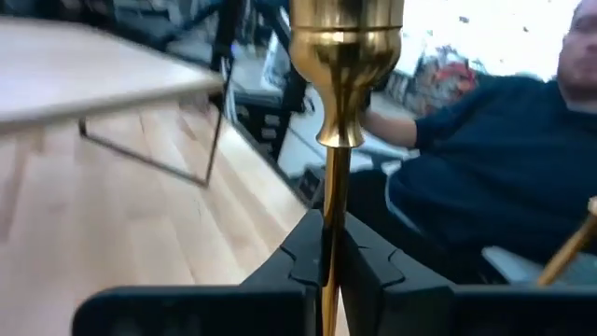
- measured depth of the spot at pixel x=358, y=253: 2.9 inches.
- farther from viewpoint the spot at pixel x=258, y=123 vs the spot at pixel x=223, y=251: The spot at pixel x=258, y=123.
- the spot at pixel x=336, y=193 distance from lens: 3.6 inches.
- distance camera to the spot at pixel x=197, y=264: 10.9 inches.
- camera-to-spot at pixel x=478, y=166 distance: 31.0 inches.
